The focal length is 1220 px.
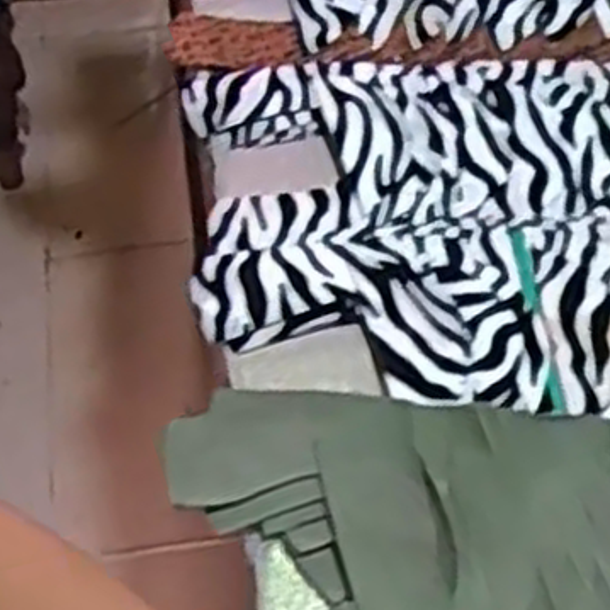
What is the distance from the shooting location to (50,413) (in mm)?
1626

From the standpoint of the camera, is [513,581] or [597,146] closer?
[513,581]

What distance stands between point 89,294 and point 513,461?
1.09 meters

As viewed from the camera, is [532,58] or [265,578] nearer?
[265,578]

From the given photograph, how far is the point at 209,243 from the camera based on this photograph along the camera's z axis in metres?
0.70

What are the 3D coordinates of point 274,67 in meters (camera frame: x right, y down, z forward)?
(-0.020, -0.155, 0.785)

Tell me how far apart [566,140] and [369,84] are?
0.13 m

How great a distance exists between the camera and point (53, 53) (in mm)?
1864

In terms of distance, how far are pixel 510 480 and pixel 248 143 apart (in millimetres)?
269

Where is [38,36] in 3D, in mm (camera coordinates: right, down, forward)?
(-412, -412, 1843)

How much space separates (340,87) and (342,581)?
0.32 m

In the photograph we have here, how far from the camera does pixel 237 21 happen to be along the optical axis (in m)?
0.82

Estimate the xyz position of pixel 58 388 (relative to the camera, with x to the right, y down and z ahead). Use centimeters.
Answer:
(-32.3, 10.7, 162.5)

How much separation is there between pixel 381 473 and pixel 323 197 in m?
0.18

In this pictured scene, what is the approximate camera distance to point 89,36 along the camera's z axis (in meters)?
1.88

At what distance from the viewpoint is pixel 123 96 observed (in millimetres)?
1867

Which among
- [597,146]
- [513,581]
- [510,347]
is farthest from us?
[597,146]

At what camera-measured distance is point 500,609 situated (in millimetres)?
590

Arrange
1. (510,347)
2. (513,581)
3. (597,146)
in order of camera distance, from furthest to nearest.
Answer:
(597,146) → (510,347) → (513,581)

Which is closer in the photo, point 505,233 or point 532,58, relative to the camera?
point 505,233

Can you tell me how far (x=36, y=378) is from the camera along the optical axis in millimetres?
1638

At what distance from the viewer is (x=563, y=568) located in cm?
60.1

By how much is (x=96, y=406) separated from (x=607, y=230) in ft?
3.37
